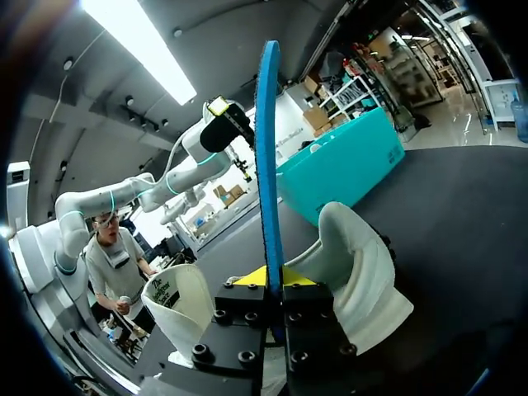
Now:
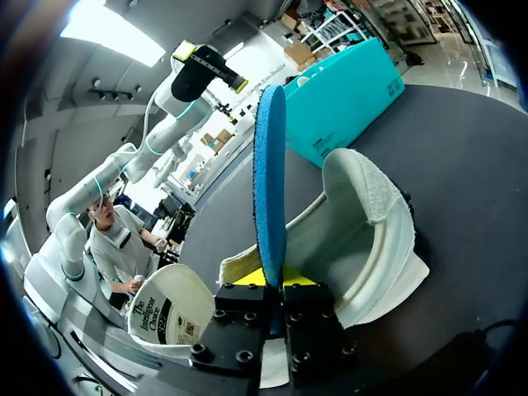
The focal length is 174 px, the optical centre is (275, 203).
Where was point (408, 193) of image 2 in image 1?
[395, 250]
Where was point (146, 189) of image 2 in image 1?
[152, 223]
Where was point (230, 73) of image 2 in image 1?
[252, 133]
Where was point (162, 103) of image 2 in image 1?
[188, 146]
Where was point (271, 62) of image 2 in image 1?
[291, 124]
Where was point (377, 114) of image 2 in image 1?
[377, 181]
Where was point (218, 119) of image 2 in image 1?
[233, 174]
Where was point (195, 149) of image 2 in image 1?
[207, 198]
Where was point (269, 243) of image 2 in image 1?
moved
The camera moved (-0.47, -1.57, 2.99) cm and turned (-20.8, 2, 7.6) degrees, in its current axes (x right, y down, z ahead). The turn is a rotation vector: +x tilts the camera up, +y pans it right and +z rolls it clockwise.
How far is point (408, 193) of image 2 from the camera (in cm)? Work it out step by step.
In image 1: (395, 250)
Lens distortion: too large to triangulate
Depth by eye ≈ 15.2 cm
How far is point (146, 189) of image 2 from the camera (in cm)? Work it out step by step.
In image 1: (152, 223)
Lens distortion: too large to triangulate
Depth by eye ≈ 413.9 cm
